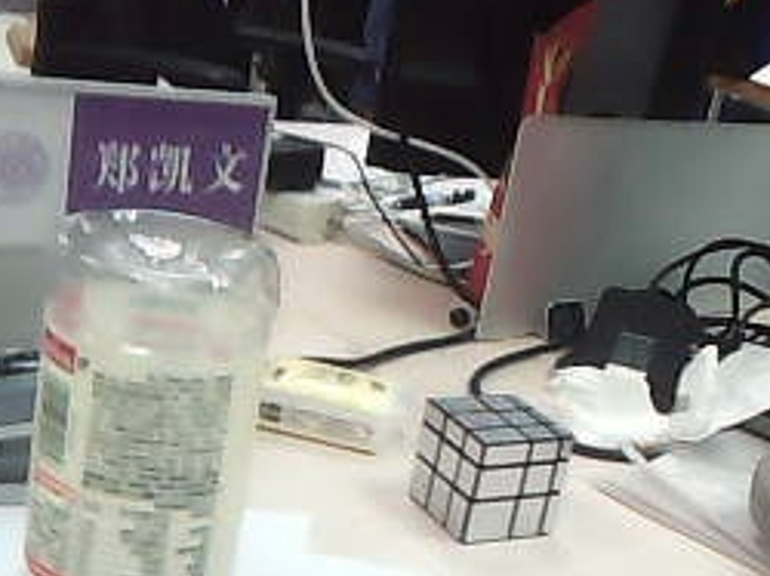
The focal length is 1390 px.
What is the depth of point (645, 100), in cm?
113.4
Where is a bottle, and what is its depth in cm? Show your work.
Pixel: (130, 503)
Opposite edges: (26, 507), (239, 540)
Size in the image = sqrt((239 - 26)**2 + (540 - 507)**2) = 216 px
True size ~ 6.2 cm
Depth = focal length * true size / size in the image = 1390 * 6.2 / 216 = 39.9 cm
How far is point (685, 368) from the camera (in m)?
0.947
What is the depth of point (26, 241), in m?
0.726
